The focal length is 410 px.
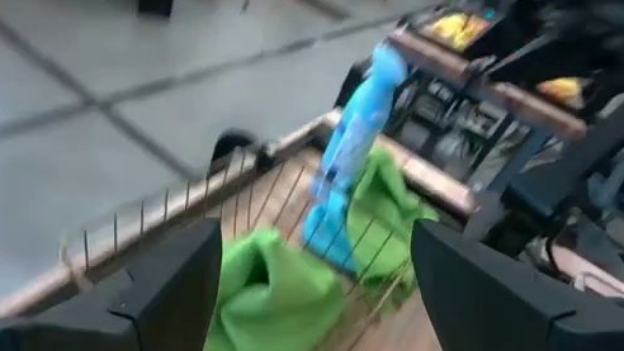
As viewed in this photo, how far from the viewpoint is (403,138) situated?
8.922 ft

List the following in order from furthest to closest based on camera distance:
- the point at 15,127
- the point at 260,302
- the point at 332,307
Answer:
the point at 15,127
the point at 332,307
the point at 260,302

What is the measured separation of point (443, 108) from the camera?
271.2cm

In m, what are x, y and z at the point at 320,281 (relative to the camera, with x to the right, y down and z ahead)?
(0.007, 0.106, 0.414)

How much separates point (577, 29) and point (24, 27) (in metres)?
2.95

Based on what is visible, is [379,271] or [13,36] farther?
[13,36]

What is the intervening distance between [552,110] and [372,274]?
132.5cm

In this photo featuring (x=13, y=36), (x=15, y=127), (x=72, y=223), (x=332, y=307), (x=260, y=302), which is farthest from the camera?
(x=13, y=36)

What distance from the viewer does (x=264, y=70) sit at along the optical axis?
305.4cm

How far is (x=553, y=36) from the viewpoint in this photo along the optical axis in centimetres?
34.3

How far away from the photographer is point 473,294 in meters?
0.08

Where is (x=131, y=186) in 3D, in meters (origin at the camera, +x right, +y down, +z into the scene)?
(-0.773, 0.049, 1.703)

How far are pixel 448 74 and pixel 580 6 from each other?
1.32 meters

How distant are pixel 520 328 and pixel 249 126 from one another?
2.37 metres

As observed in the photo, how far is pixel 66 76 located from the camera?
2.15 m

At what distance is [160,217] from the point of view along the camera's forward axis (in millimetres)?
500

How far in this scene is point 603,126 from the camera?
586 millimetres

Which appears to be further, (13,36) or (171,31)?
(171,31)

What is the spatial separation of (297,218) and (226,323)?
0.798ft

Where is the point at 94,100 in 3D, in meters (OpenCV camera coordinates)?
(-1.150, -0.395, 2.080)

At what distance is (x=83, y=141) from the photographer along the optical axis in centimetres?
181.1

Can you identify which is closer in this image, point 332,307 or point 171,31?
point 332,307

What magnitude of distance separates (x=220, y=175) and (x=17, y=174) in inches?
54.56
